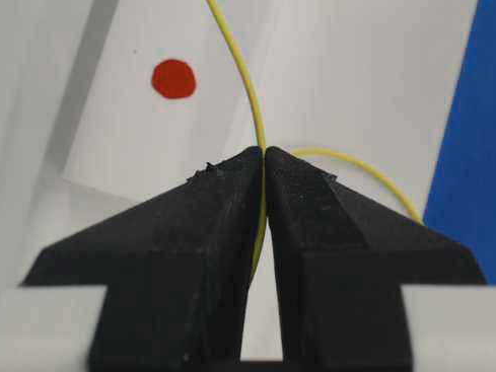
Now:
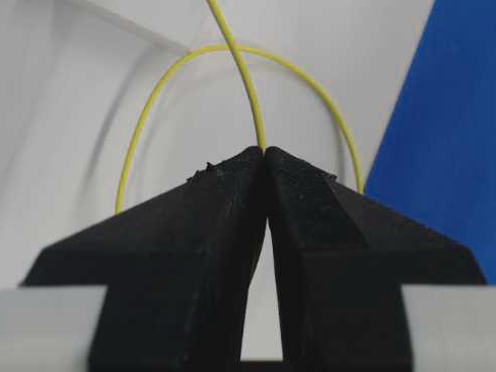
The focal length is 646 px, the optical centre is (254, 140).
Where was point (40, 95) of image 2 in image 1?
hidden
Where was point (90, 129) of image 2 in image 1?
hidden
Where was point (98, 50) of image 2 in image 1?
hidden
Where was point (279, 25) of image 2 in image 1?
hidden
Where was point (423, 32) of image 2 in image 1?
[444, 144]
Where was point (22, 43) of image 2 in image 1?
[44, 231]
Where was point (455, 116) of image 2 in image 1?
[489, 225]
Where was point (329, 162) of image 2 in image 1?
hidden
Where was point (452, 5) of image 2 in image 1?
[472, 110]
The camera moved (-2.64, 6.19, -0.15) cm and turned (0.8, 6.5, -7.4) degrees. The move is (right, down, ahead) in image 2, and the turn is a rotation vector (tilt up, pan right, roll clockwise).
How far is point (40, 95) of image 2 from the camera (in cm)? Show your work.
Match in image 1: hidden, so can't triangulate
Depth by eye ≈ 23.8 cm
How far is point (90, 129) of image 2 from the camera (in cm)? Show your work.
Match in image 1: hidden, so can't triangulate
Depth by eye ≈ 24.1 cm
